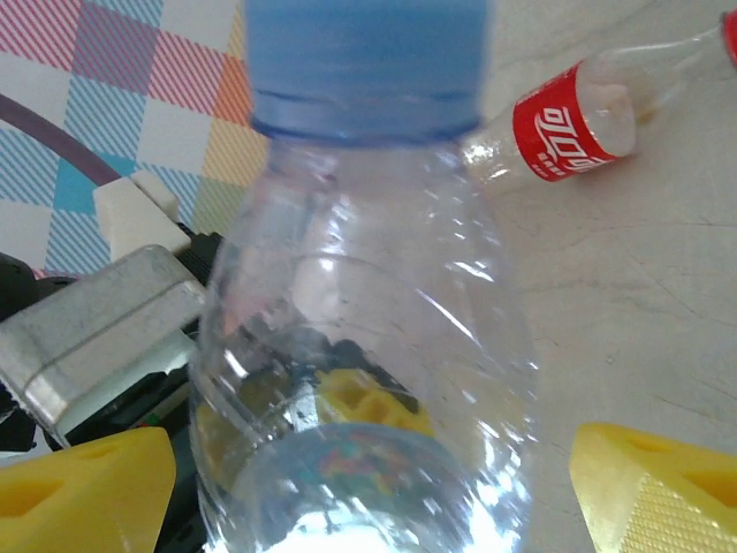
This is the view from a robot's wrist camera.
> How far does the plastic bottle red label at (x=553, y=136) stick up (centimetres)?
~6.4 cm
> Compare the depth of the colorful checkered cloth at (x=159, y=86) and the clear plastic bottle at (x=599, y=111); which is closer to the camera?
the clear plastic bottle
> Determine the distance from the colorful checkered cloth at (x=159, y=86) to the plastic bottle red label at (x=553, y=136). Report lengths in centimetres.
~54.4 cm
